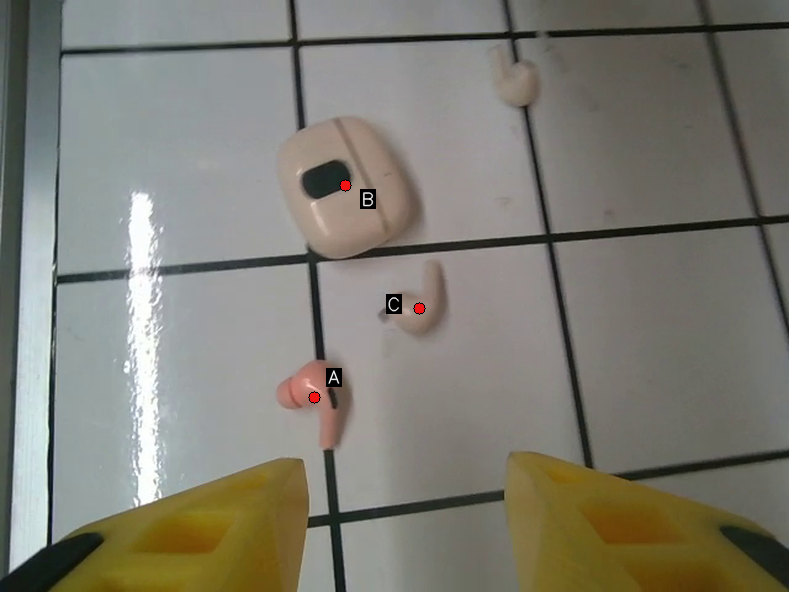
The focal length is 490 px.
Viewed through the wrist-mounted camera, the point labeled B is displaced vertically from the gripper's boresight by 3.0 centimetres up.
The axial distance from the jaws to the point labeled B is 11.1 centimetres.
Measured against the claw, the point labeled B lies left.
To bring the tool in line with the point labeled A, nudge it left.
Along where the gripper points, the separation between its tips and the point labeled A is 7.5 centimetres.
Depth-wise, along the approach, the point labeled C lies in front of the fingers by 10.1 centimetres.
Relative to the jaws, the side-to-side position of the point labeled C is 0.8 centimetres to the right.
